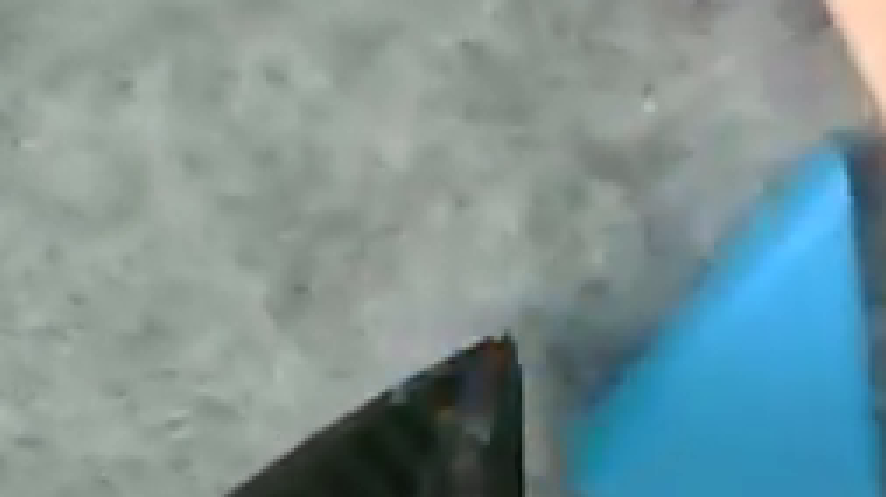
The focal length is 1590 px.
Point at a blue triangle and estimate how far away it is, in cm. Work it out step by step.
Pixel: (730, 446)
Edges: (574, 446), (873, 409)
Apparent size = √((873 - 574)² + (446 - 409)²) = 301 px
True size ≈ 2.4 cm
Depth = focal length · true size / apparent size = 1590 · 2.4 / 301 = 12.7 cm
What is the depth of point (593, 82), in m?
0.117
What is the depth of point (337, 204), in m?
0.121
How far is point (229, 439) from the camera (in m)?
0.131
